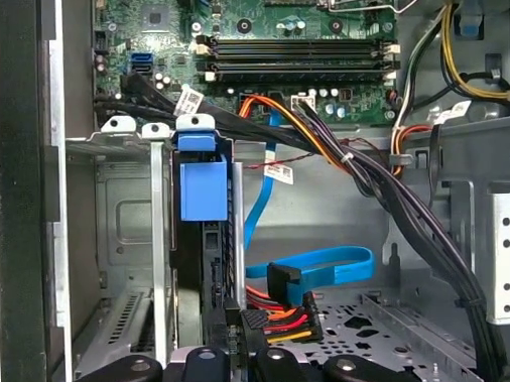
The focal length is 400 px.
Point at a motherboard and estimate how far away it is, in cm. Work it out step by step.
Position in the image: (216, 12)
Endpoints: (94, 26), (394, 26)
Apparent size = 394 - 94 = 300 px
True size ~ 24.4 cm
Distance from the camera = focal length * true size / apparent size = 400 * 24.4 / 300 = 32.5 cm
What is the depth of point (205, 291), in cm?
18.6
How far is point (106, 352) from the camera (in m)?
0.213
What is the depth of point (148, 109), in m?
0.265
